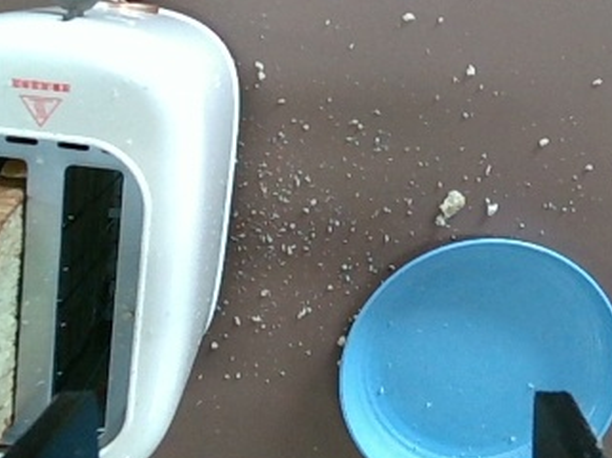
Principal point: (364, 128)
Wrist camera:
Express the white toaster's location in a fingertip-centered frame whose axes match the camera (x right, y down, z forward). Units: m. (-0.117, -0.064, 0.148)
